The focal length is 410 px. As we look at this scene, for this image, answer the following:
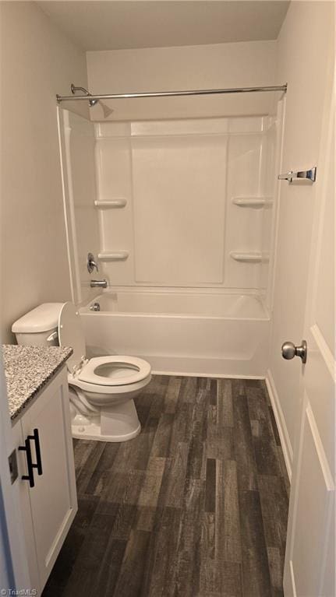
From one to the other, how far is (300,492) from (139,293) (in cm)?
269

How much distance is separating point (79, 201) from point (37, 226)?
0.75 m

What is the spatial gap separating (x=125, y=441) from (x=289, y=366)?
102cm

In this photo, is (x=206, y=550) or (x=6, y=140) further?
(x=6, y=140)

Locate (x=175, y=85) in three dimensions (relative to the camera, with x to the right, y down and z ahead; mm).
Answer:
(62, -1696, 3227)

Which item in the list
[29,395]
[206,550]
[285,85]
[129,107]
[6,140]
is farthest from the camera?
[129,107]

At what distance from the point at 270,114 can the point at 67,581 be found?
3185 mm

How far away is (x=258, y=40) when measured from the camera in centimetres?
303

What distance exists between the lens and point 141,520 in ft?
5.86

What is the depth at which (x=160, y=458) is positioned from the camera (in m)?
2.18

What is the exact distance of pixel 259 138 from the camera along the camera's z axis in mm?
3305

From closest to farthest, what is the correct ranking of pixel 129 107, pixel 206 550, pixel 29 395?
pixel 29 395, pixel 206 550, pixel 129 107

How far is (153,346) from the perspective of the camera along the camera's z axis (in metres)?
3.13

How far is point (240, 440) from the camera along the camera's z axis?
2334 millimetres

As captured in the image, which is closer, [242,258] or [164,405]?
[164,405]

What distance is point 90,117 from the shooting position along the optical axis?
3.42 m

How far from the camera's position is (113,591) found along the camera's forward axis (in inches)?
58.0

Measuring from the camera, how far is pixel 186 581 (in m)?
1.51

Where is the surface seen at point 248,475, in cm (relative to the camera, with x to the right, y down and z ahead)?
(40, 89, 204)

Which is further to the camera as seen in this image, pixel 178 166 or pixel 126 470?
pixel 178 166

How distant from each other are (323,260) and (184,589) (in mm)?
1291

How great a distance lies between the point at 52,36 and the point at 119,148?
103 cm

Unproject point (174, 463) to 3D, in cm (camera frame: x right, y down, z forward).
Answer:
(3, 87, 214)
